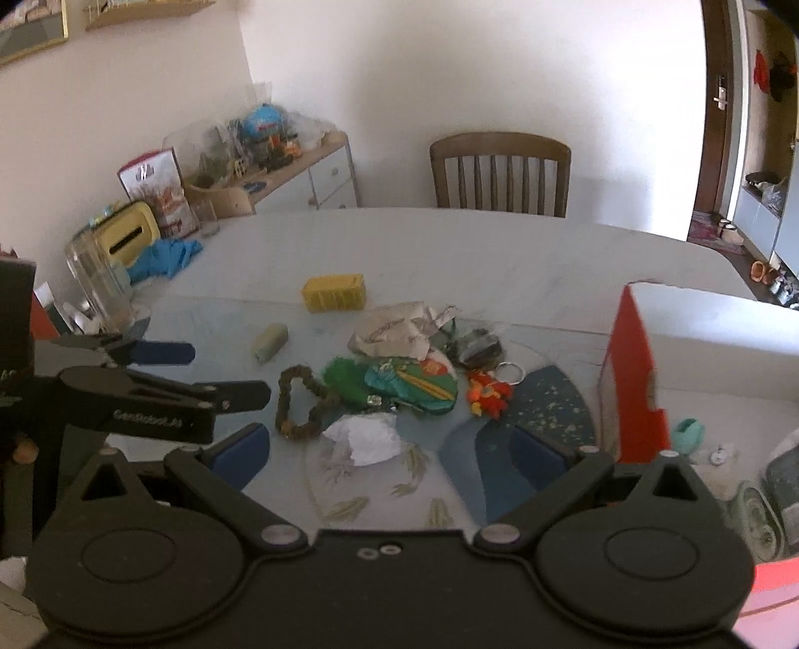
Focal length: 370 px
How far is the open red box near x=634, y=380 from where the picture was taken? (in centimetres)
20.5 centimetres.

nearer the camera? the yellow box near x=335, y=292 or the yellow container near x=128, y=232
The yellow box.

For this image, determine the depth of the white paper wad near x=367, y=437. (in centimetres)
27.9 centimetres.

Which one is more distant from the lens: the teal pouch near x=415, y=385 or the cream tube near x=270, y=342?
The cream tube.

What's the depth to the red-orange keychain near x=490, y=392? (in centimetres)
30.3 centimetres.

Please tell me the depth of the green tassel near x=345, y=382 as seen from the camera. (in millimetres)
342 millimetres.

